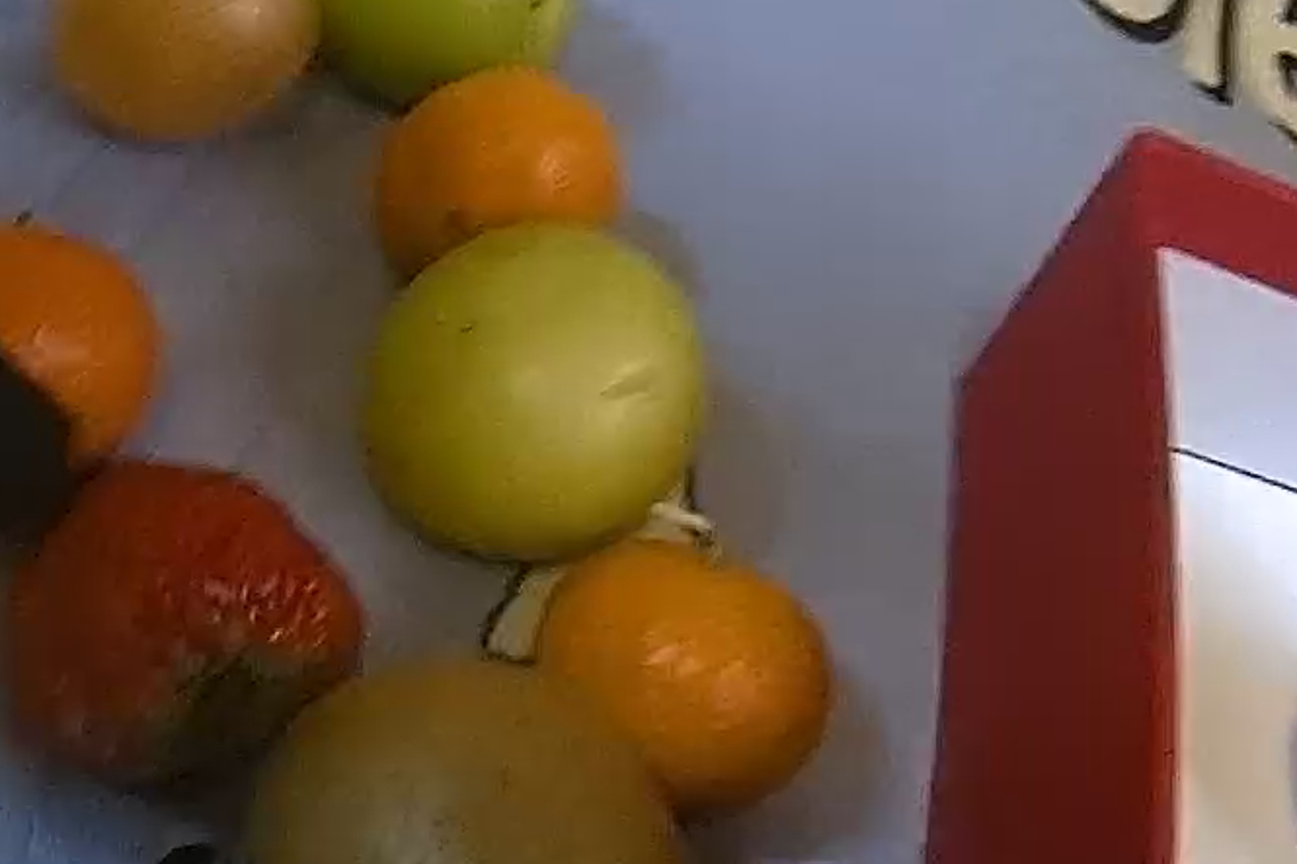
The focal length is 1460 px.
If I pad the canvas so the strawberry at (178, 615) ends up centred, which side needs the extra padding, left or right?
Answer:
left
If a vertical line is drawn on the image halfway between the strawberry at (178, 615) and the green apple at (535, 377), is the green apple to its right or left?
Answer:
right
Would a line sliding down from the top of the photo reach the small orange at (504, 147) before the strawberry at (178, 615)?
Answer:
yes
